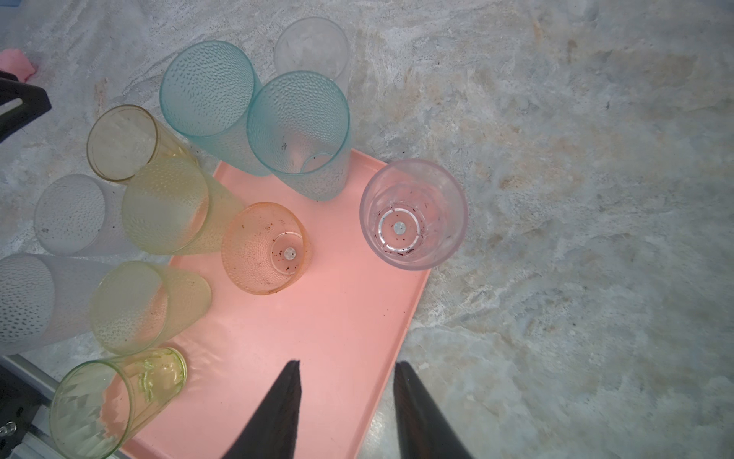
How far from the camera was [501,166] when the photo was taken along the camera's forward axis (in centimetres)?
29.6

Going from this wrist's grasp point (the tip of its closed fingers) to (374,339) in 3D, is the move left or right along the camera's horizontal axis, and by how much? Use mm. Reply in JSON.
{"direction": "right", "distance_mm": 29}

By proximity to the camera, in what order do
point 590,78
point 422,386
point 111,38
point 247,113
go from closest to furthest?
point 422,386 < point 247,113 < point 590,78 < point 111,38

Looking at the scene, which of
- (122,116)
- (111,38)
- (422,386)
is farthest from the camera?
(111,38)

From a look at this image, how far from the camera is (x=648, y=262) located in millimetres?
269

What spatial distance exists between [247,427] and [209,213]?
0.18 meters

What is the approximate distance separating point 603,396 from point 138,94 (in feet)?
2.08

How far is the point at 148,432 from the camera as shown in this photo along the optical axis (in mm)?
283

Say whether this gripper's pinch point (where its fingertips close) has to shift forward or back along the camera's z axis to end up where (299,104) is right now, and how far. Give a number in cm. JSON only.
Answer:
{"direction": "forward", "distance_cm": 12.0}

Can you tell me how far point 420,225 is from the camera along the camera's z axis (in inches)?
11.22

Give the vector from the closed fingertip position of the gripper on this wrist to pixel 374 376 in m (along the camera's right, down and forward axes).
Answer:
(0.029, 0.095, 0.177)

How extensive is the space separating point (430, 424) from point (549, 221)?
0.992 feet

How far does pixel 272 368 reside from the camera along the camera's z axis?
11.06 inches

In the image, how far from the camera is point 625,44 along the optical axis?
0.996ft

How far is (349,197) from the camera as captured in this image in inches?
11.83

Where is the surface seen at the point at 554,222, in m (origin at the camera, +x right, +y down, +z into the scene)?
(0.228, -0.006, 0.282)

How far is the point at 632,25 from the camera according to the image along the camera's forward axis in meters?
0.31

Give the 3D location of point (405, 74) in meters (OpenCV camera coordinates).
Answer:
(0.072, -0.181, 0.321)

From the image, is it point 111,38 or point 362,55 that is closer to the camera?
point 362,55

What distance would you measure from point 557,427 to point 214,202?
1.248 ft

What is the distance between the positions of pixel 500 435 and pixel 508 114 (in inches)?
12.79

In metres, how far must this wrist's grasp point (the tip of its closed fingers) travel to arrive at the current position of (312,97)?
0.19

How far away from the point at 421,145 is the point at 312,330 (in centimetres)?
23.5

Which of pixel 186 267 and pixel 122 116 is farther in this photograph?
pixel 186 267

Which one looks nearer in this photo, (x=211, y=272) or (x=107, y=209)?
(x=107, y=209)

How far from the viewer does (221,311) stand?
0.966 feet

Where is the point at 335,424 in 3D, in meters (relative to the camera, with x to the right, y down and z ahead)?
(-0.013, 0.190, 0.268)
